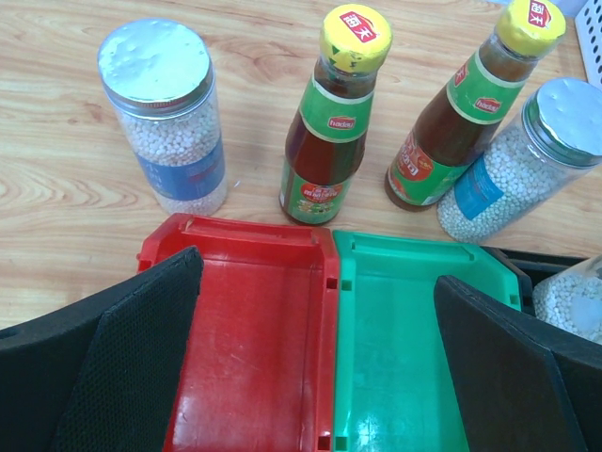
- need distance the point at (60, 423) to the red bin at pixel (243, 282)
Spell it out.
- Two hundred fifty-five millimetres
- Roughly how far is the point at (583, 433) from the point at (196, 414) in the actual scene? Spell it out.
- Two hundred sixty-eight millimetres
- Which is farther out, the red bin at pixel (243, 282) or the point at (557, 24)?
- The red bin at pixel (243, 282)
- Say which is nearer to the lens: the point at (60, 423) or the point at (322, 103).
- The point at (60, 423)
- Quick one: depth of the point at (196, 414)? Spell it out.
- Two hundred eighty-five millimetres
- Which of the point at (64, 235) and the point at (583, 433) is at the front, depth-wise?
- The point at (583, 433)
